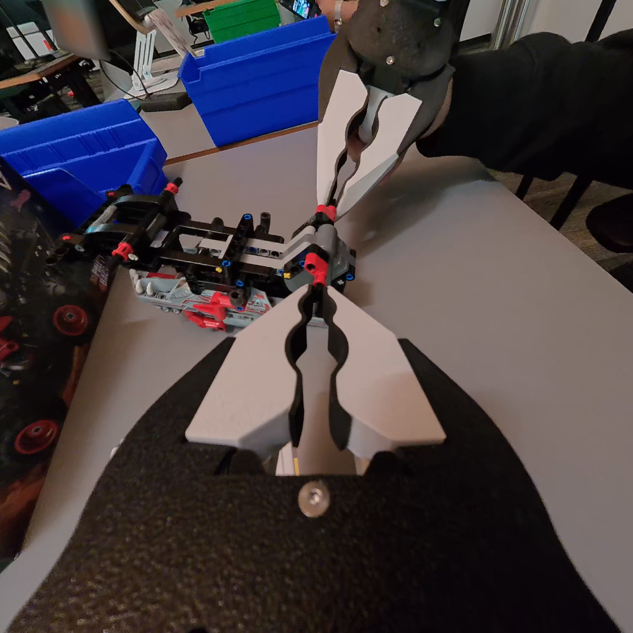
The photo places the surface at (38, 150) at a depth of 0.39 m.
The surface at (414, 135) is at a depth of 0.19 m.
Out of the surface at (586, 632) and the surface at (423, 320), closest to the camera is the surface at (586, 632).
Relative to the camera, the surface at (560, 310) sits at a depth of 0.19 m.
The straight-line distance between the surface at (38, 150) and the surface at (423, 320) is 0.58 m.
